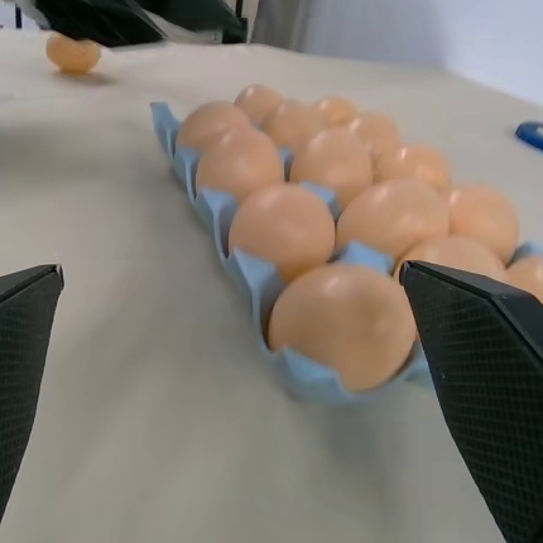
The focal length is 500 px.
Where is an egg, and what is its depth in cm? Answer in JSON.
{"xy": [283, 224], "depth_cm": 17.7}
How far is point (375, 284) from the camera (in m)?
0.148
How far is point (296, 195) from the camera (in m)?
0.185
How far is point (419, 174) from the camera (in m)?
0.240
